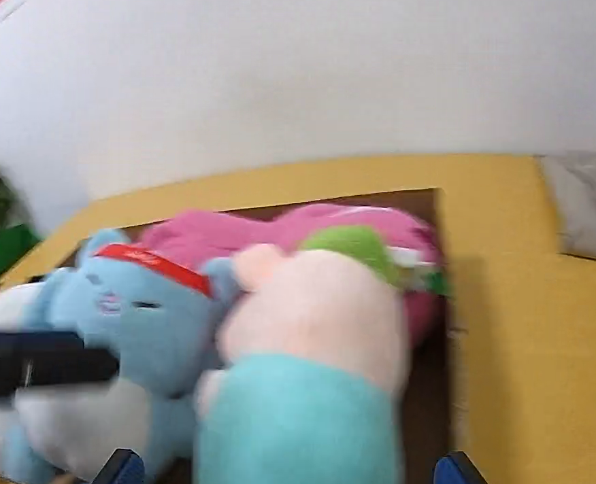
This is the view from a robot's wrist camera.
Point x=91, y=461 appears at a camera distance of 20.5 cm.
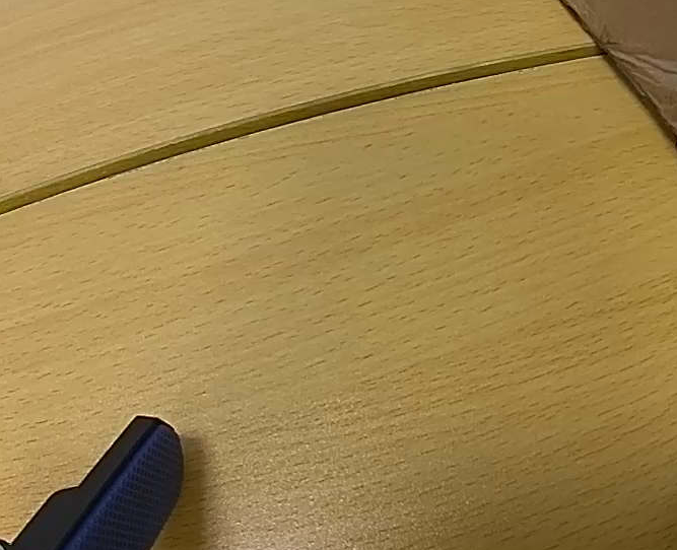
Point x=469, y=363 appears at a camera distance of 12.5 cm.
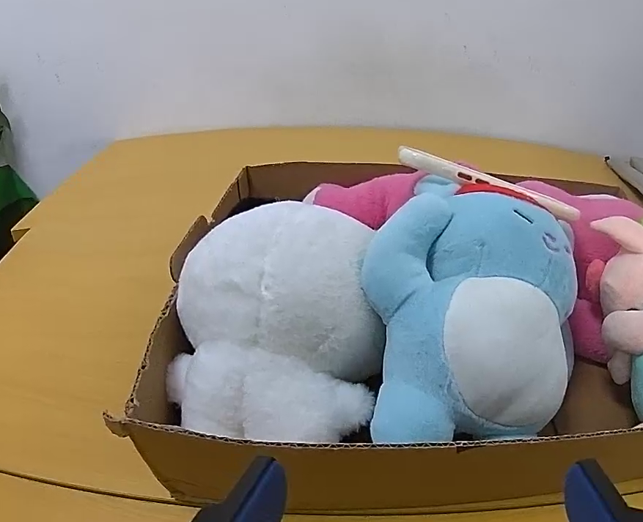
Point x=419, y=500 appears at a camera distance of 22.6 cm.
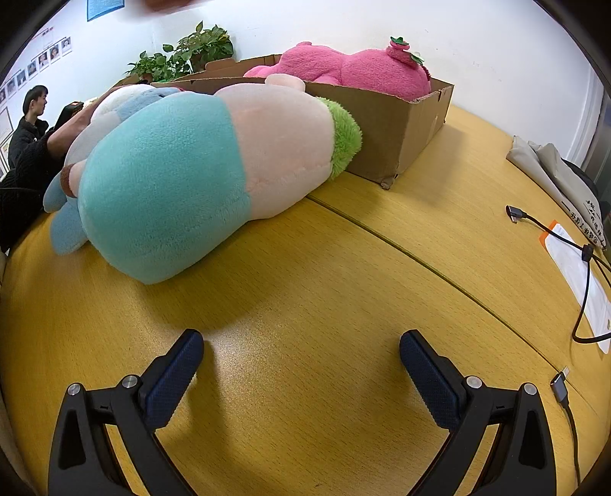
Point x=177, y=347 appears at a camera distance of 8.5 cm.
